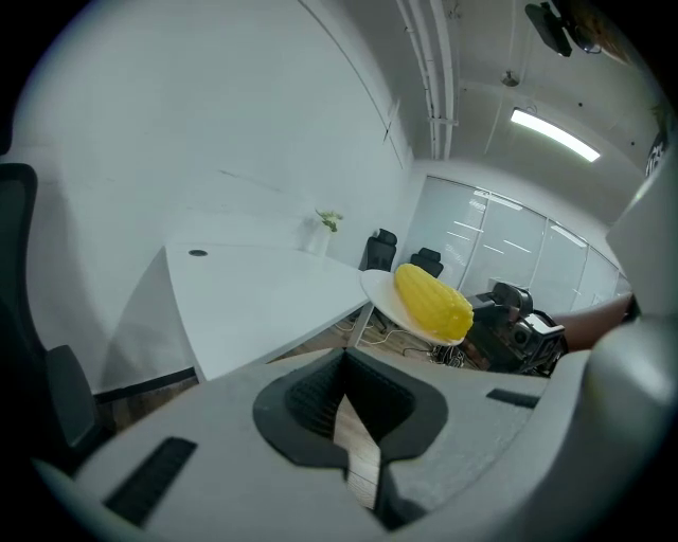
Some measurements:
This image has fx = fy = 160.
**Question:** camera to the surface at (x=473, y=197) distance pls
Report lengths in metres. Return JSON.
**Answer:** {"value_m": 2.10}

**Question:** camera to the surface at (x=301, y=277) distance pls
Report lengths in metres. Return JSON.
**Answer:** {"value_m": 0.59}

**Question:** camera to the surface at (x=369, y=252) distance pls
Report lengths in metres. Return JSON.
**Answer:** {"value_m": 2.08}

